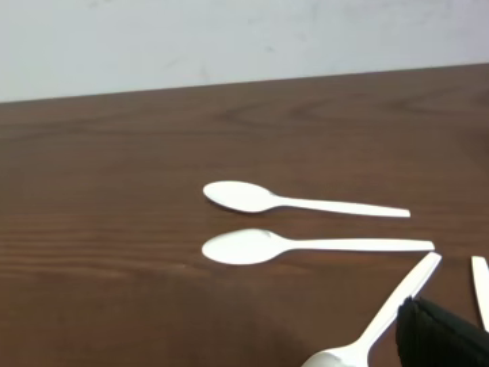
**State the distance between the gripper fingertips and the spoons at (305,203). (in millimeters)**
~295 mm

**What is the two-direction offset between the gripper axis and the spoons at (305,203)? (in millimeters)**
right 101 mm, down 119 mm

